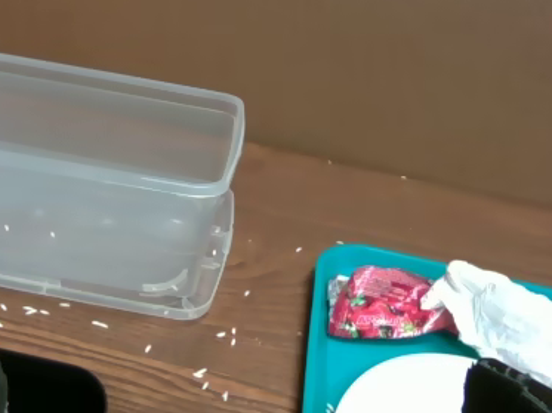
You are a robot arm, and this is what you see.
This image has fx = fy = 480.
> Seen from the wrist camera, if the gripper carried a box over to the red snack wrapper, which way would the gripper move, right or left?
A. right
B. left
A
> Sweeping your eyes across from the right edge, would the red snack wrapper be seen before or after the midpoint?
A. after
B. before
B
